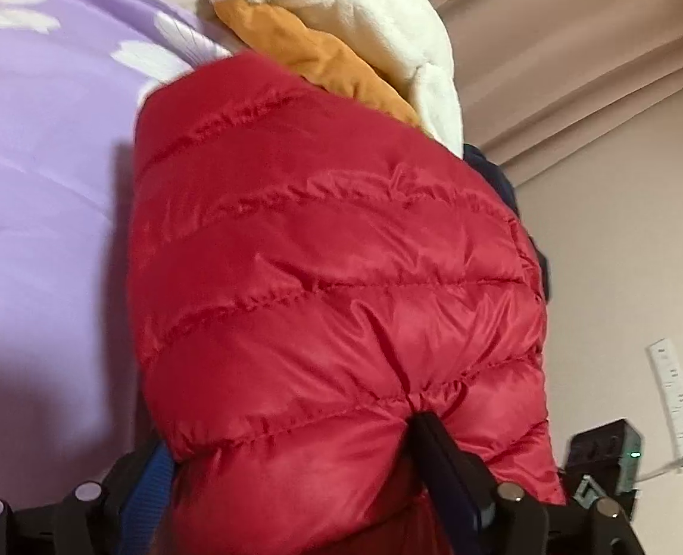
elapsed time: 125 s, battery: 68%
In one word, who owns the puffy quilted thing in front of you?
Unknown
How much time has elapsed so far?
125 seconds
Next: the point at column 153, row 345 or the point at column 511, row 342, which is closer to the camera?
point at column 153, row 345
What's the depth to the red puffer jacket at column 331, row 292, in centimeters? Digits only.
9.8
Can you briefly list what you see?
A quilted item, floral bedding, soft fabrics, a curtain, a wall, a power strip, a small black device and gripper fingers.
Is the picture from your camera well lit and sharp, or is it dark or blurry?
It's lit well enough to see by, but it looks a little soft, with some shadow on the left.
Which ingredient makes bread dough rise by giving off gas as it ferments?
Yeast
